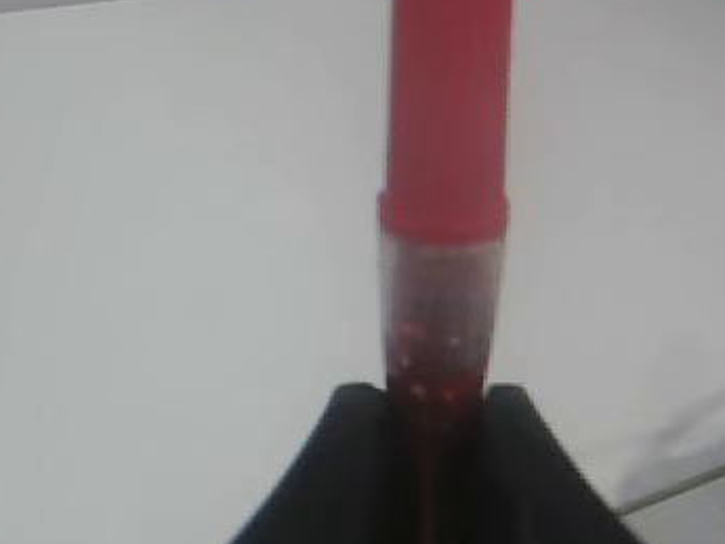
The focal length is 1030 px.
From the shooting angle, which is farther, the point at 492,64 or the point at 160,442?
the point at 160,442

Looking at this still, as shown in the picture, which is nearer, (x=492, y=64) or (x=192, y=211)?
(x=492, y=64)

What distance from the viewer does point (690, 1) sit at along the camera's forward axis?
31.74 inches

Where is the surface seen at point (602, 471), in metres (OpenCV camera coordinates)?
(0.087, 0.072, 0.381)

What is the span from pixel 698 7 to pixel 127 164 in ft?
1.573

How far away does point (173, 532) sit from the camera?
356 millimetres

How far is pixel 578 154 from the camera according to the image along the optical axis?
0.586 meters

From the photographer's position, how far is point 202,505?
0.366 metres

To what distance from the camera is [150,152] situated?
0.575 m

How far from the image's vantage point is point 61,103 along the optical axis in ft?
2.044

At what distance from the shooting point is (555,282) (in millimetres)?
479

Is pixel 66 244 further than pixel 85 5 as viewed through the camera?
No

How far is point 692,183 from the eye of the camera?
0.559 m

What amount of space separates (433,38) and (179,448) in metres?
0.313

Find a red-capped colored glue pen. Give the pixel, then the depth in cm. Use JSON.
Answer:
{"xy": [450, 95], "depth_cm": 9.7}

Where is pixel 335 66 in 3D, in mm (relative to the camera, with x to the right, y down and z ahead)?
(-18, -137, 680)

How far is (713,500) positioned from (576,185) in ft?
0.731

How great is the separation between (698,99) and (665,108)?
3.0cm
